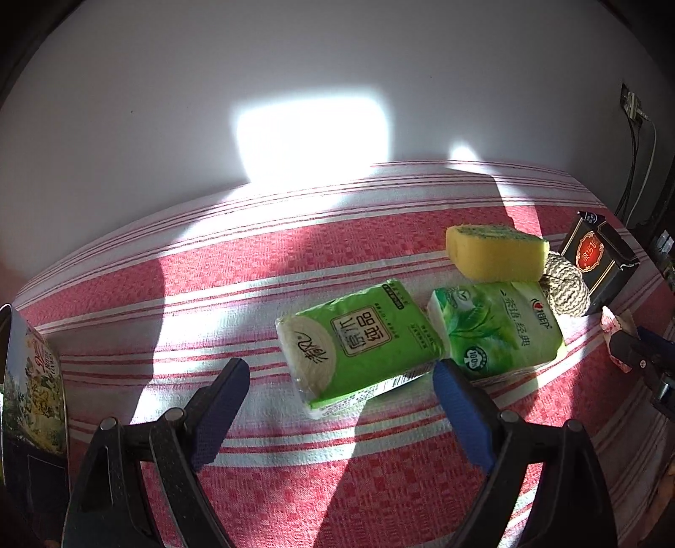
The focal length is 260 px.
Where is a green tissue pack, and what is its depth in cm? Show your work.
Position in the image: (355, 347)
Edges: (290, 371), (428, 321)
Span in pixels = sqrt((428 - 290)**2 + (371 - 321)**2) = 147 px
Actual span ~ 6.6 cm
Depth = focal length * actual span / span in pixels = 260 * 6.6 / 147 = 11.7 cm
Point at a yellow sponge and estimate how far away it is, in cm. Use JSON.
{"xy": [486, 252], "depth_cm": 12.2}
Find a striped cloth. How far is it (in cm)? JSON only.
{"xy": [144, 315], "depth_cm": 15.8}
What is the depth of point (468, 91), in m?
0.224
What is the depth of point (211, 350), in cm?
13.9
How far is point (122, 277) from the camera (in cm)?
18.8
